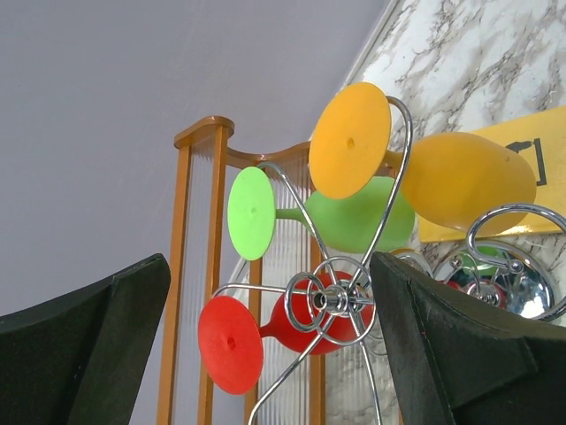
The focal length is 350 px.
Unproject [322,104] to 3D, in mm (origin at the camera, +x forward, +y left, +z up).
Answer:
(699, -73, 226)

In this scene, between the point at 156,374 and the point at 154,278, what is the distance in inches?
25.69

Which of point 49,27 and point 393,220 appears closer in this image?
point 393,220

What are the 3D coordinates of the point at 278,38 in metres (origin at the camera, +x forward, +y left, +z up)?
(0.575, 0.014, 0.298)

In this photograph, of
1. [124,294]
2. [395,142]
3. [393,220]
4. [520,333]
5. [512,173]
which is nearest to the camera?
[520,333]

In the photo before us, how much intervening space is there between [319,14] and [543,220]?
46.5cm

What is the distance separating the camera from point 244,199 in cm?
28.7

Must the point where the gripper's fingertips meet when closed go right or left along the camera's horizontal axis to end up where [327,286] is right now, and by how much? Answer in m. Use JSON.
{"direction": "right", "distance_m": 0.035}

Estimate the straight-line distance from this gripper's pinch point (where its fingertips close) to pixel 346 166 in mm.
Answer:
99

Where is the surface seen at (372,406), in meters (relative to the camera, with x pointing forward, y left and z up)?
(0.530, -0.133, -0.292)

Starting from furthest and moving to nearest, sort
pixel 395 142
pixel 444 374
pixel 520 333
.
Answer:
pixel 395 142
pixel 444 374
pixel 520 333

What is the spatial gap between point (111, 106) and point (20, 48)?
0.117 m

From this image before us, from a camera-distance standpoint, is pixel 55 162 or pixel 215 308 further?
pixel 55 162

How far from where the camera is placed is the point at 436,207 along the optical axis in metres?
0.262

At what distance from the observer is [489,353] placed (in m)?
0.065

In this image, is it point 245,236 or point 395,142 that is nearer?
point 245,236

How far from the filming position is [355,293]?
0.221m

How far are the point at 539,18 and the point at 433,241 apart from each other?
0.324 m

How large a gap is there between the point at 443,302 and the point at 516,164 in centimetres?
23.5

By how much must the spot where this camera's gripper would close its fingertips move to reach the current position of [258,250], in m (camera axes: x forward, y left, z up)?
(0.119, 0.014, -0.007)

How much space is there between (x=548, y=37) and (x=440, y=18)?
16.8 cm

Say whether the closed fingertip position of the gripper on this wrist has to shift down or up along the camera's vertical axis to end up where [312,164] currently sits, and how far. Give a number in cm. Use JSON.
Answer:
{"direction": "up", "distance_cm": 5.6}

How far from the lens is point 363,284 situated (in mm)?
225

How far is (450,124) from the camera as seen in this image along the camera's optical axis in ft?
1.689

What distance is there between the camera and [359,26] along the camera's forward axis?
639 mm

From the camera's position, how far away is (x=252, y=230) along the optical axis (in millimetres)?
278

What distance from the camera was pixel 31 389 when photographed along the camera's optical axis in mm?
68
